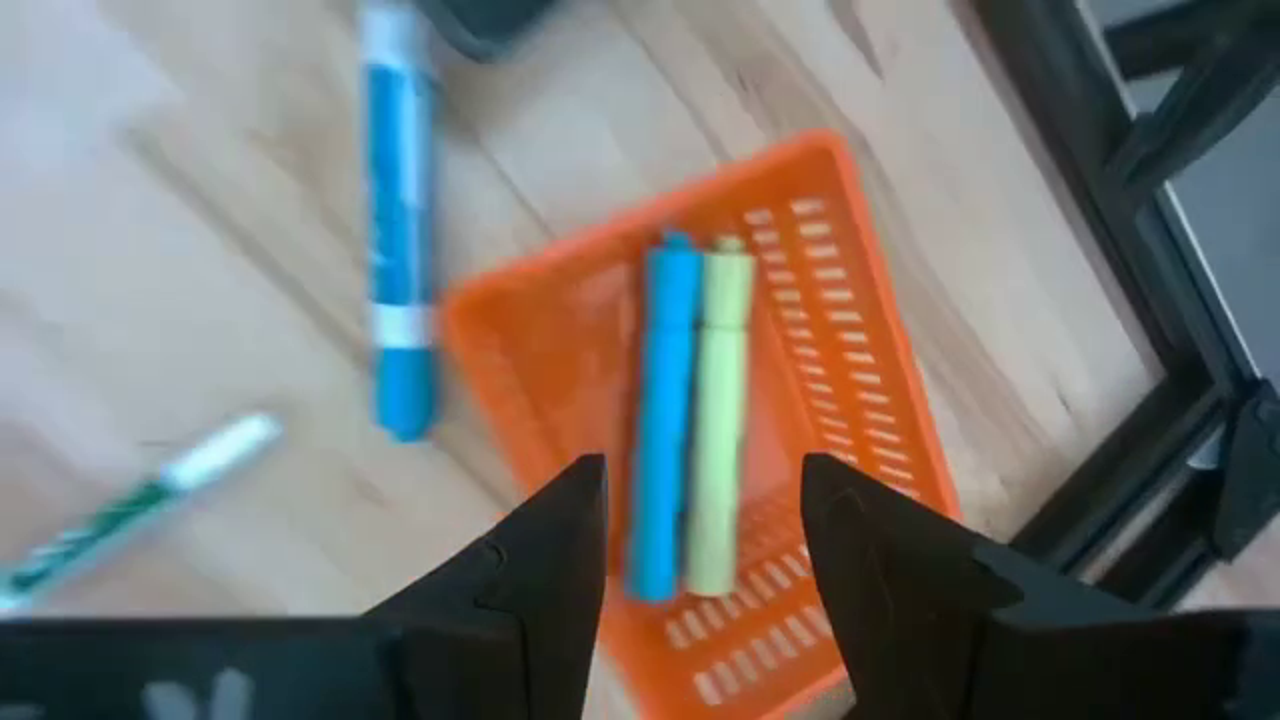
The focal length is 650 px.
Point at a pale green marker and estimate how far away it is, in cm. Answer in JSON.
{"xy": [727, 267], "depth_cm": 20.5}
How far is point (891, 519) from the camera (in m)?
0.080
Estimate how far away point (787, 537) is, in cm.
24.4
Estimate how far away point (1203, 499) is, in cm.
28.7
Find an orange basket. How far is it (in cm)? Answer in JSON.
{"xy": [731, 657], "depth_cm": 21.2}
